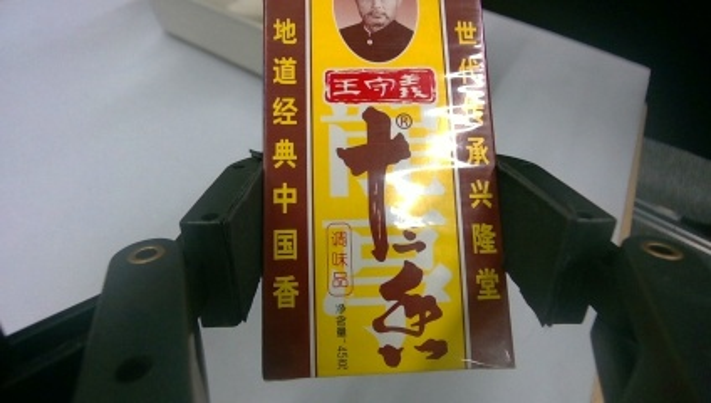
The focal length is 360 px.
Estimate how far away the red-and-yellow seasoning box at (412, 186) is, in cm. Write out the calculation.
Actual span ≈ 5.1 cm
Opposite edges: (265, 189), (495, 185)
Span in the image = √((495 - 265)² + (189 - 185)²) = 230 px
Depth = focal length × actual span / span in the image = 360 × 5.1 / 230 = 8.0 cm
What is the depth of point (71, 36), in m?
0.292
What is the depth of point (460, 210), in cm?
8.0
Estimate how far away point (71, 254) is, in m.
0.180
